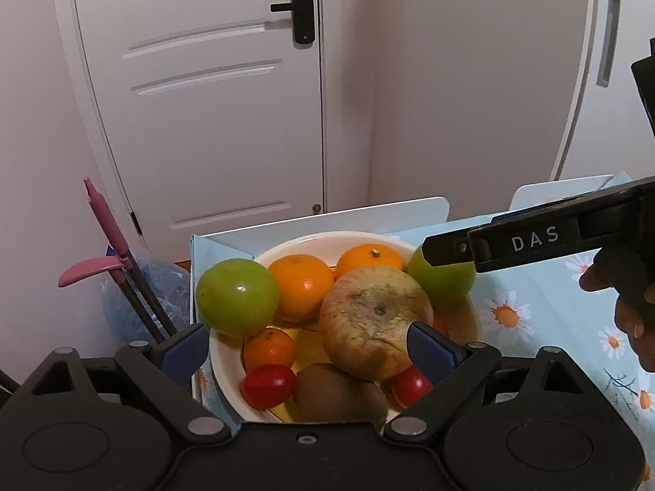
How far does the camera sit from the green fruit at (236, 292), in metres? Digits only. 0.208
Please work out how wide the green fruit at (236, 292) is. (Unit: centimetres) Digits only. 5.3
